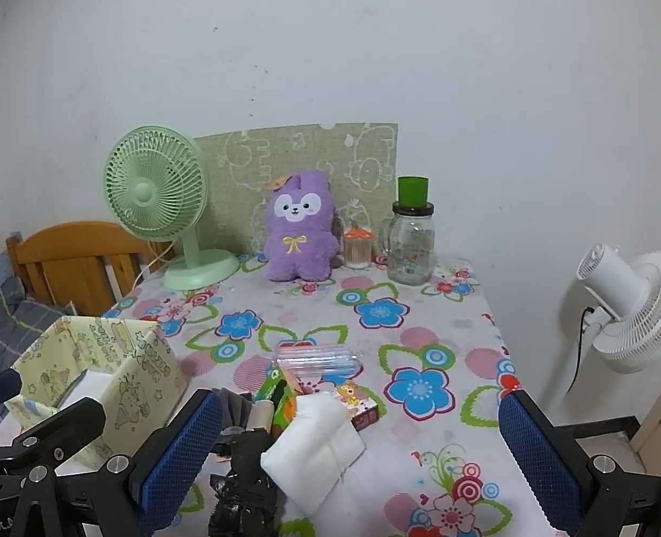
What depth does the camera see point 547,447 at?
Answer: 6.4 centimetres
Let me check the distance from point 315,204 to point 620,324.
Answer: 66.9 centimetres
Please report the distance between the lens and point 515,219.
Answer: 63.0 centimetres
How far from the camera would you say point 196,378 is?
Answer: 38.1 centimetres
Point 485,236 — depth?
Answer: 65.8 centimetres
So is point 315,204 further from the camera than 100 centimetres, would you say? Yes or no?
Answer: no
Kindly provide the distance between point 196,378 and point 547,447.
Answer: 40.2 centimetres
